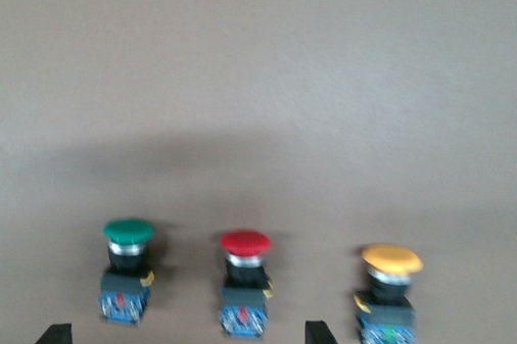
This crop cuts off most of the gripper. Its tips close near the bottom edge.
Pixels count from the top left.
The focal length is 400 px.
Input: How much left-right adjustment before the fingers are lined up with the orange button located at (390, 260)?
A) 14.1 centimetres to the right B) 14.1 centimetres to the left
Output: A
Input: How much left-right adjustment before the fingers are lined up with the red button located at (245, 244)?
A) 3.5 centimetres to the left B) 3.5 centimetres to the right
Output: B
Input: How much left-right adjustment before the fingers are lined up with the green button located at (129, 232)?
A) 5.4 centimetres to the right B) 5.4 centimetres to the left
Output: B
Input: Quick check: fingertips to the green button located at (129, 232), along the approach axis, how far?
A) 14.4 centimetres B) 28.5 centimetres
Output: A
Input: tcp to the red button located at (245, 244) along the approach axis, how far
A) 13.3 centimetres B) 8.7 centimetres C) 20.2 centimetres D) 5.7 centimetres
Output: A
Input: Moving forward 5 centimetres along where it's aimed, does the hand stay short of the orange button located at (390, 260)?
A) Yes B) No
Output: A
